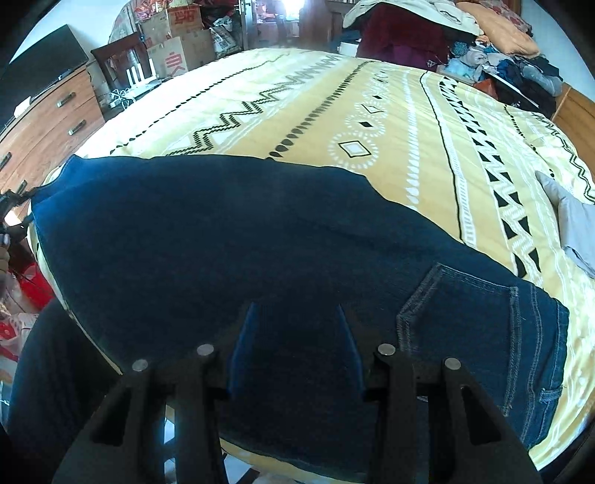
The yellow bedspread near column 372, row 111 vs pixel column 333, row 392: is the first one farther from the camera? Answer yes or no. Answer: yes
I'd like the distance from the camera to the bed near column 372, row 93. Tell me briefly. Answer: Maybe 470 millimeters.
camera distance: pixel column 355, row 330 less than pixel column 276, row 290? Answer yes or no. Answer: yes
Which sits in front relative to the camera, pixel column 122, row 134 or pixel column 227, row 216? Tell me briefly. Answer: Closer: pixel column 227, row 216
